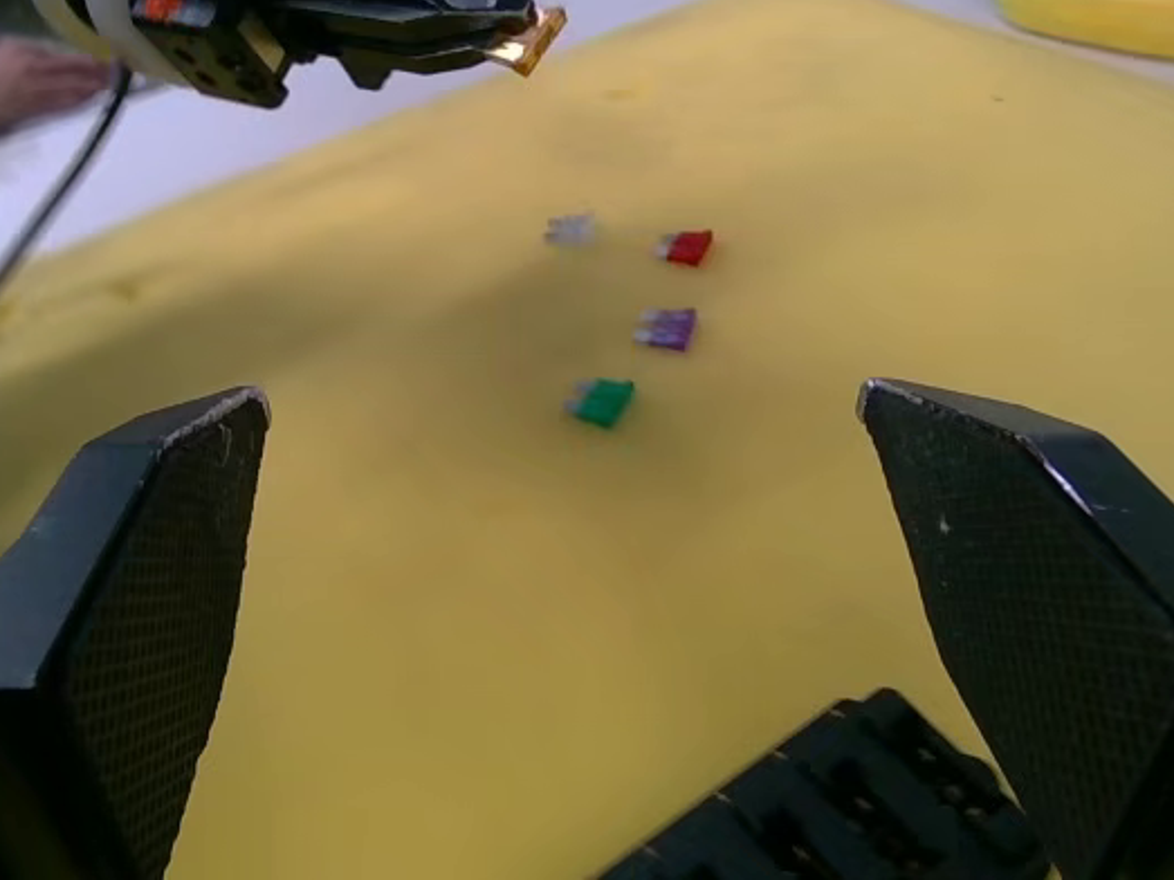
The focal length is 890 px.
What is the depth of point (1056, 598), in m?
0.069
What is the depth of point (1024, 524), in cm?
7.3
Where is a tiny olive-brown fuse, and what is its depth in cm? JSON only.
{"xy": [542, 30], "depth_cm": 21.6}
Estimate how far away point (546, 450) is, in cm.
26.3
